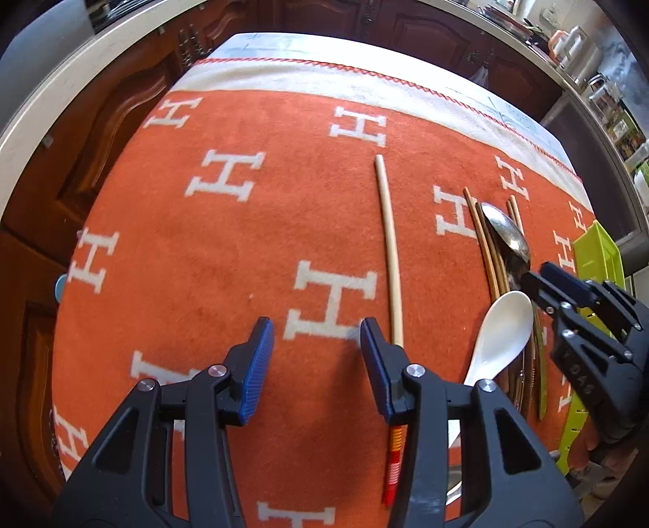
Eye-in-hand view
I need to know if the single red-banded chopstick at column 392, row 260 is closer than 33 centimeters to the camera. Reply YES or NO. YES.
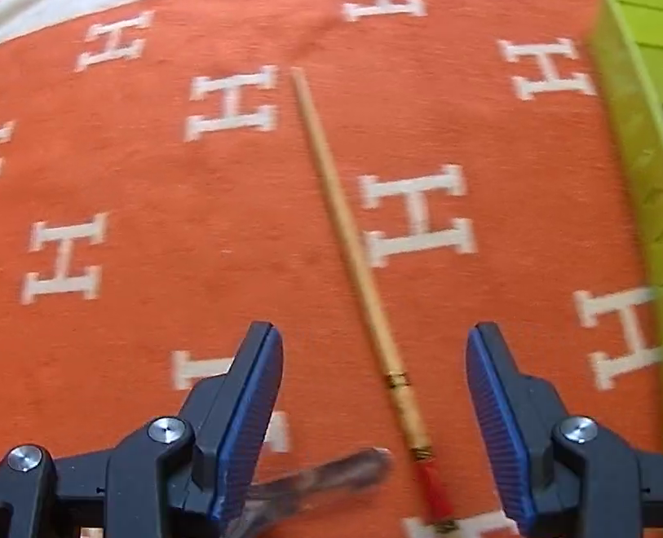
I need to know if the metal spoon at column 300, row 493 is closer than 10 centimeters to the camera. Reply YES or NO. NO.
